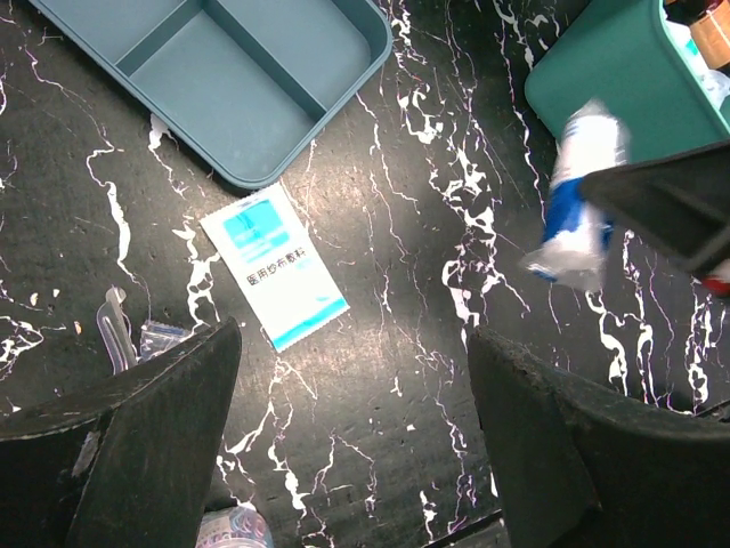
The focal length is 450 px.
Query: How far back from the lens is the white-and-teal packet at (274, 270)? I need it in cm. Answer in a sentence.
Result: The camera is separated from the white-and-teal packet at (274, 270) by 30.4 centimetres.
Query: What's the camera's distance to pixel (97, 238)? I need it in cm. Answer in a sentence.
Result: Relative to the camera, pixel (97, 238) sits at a depth of 27.1 centimetres.
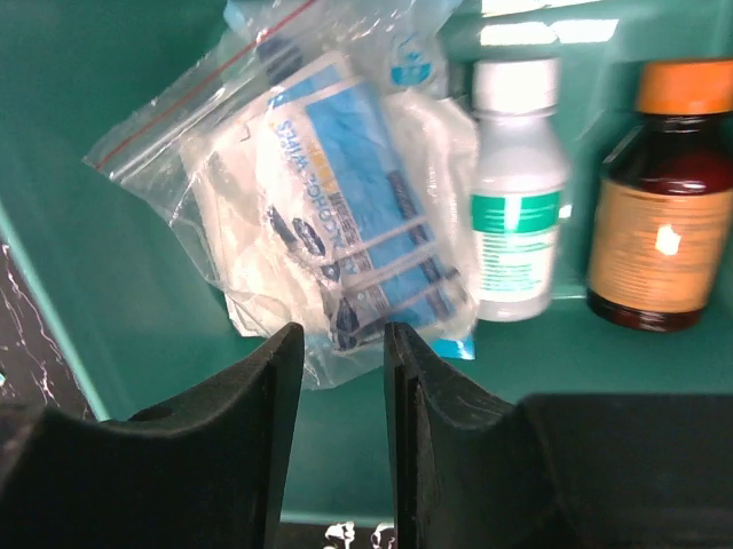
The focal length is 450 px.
Query: How far back from the lens is the bag at (332, 193)? I need it in cm. Answer in a sentence.
Result: The camera is separated from the bag at (332, 193) by 14.5 centimetres.
Query: What's the camera's distance to pixel (638, 146)? I need it in cm. Answer in a sentence.
Result: Relative to the camera, pixel (638, 146) sits at a depth of 16.2 centimetres.
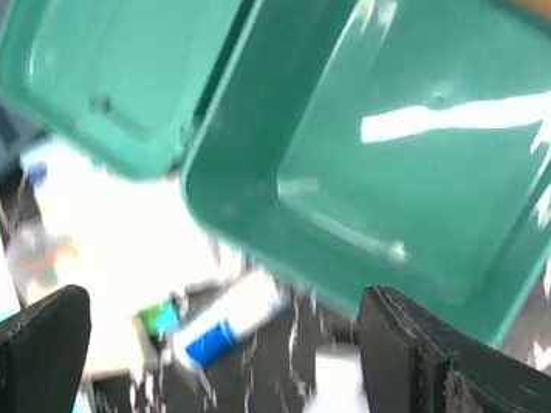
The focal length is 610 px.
Query: How far back from the lens is pixel (219, 402)? I need it in cm. Answer in a sentence.
Result: The camera is separated from pixel (219, 402) by 42.2 centimetres.
Query: What's the camera's distance to pixel (19, 251)? I need it in cm. Answer in a sentence.
Result: Relative to the camera, pixel (19, 251) sits at a depth of 43.2 centimetres.
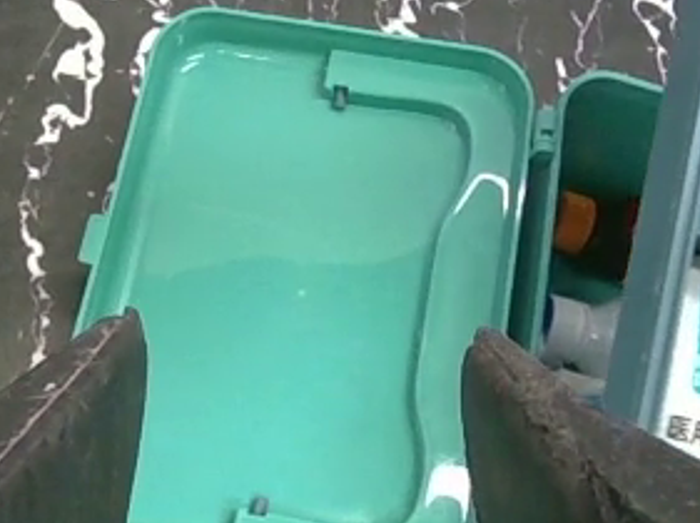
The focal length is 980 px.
Query: How far back from the lens is pixel (648, 36)? I need it in cm. Answer in a sentence.
Result: The camera is separated from pixel (648, 36) by 56.0 centimetres.
Query: What's the camera's distance to pixel (285, 212)? I need it in cm. Answer in a sentence.
Result: Relative to the camera, pixel (285, 212) sits at a depth of 39.8 centimetres.
